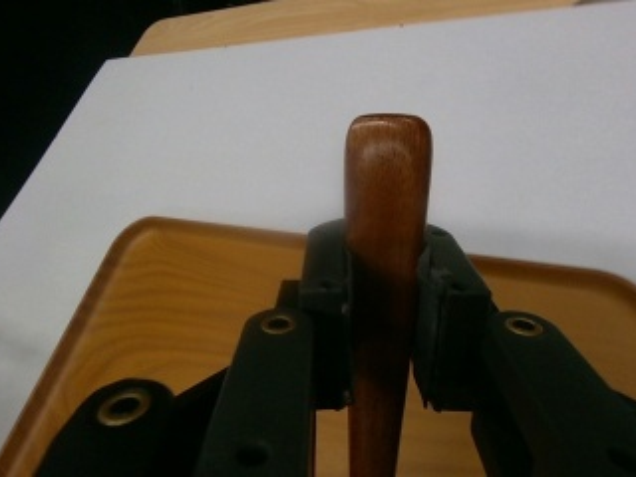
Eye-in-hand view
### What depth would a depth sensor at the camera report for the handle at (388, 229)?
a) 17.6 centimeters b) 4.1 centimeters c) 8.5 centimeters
c) 8.5 centimeters

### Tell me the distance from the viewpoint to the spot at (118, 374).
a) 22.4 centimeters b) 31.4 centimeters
b) 31.4 centimeters

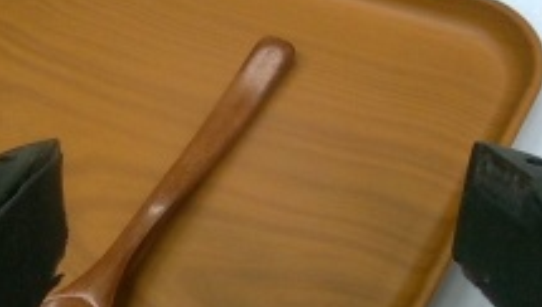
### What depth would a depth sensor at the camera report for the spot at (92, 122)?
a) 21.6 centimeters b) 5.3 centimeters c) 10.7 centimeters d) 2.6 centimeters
a) 21.6 centimeters

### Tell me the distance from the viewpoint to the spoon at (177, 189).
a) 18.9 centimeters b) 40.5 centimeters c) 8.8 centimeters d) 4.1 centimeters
a) 18.9 centimeters

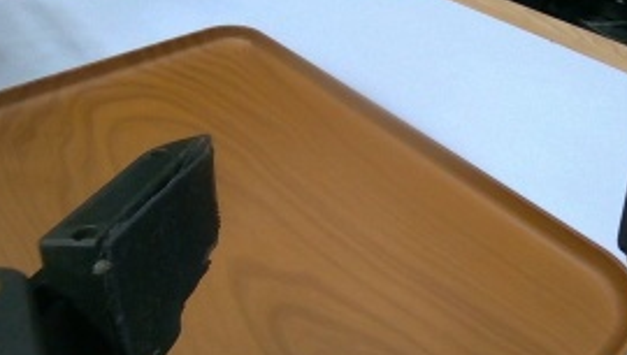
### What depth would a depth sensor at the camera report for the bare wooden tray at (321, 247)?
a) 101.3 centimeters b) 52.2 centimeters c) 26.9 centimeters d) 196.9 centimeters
c) 26.9 centimeters

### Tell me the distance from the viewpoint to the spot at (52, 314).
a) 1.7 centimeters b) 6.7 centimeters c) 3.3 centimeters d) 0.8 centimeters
b) 6.7 centimeters

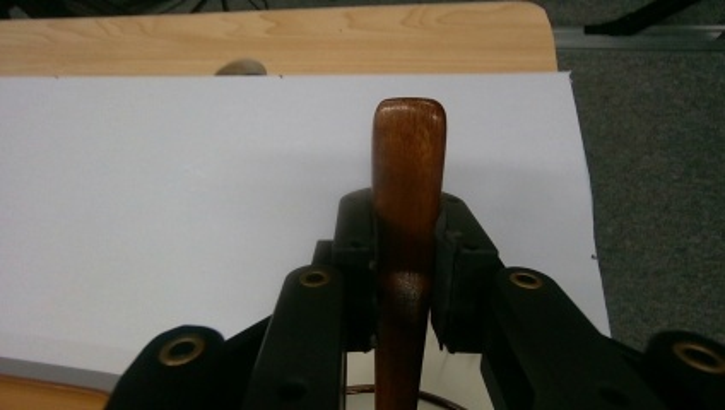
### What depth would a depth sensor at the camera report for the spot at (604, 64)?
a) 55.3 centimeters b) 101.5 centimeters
b) 101.5 centimeters

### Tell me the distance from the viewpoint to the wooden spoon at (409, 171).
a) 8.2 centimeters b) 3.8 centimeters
a) 8.2 centimeters

